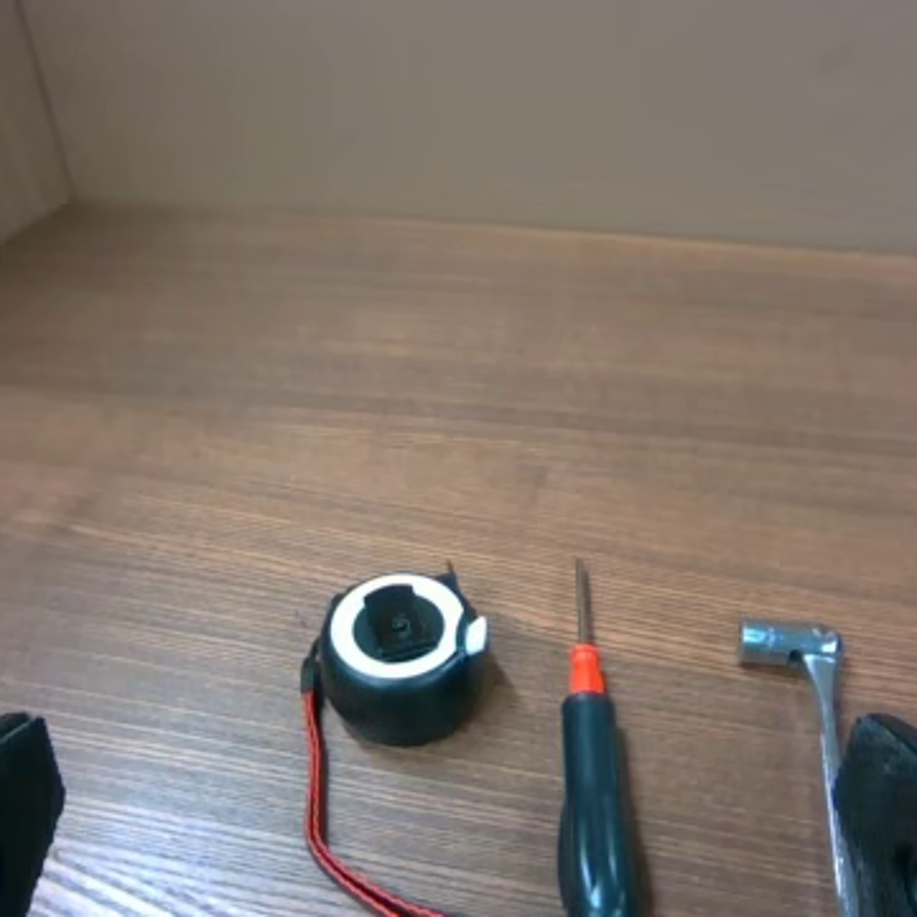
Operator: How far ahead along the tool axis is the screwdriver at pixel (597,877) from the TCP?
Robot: The screwdriver at pixel (597,877) is 8 centimeters ahead.
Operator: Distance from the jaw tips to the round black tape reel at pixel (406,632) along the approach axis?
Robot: 15 centimeters more.
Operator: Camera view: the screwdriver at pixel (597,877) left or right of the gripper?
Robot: I'm going with right.
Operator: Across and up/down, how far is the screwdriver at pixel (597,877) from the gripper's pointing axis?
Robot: To center the screwdriver at pixel (597,877) on the tool axis, the gripper moves 4 centimeters to the right and 12 centimeters down.
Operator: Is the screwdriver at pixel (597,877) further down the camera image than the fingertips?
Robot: Yes.
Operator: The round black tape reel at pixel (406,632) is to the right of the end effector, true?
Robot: no
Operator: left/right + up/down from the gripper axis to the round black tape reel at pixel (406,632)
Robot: It's 2 centimeters to the left and 10 centimeters down in the gripper's frame.
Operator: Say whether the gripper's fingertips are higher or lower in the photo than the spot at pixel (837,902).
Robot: In the photo, the gripper's fingertips appear higher than the spot at pixel (837,902).
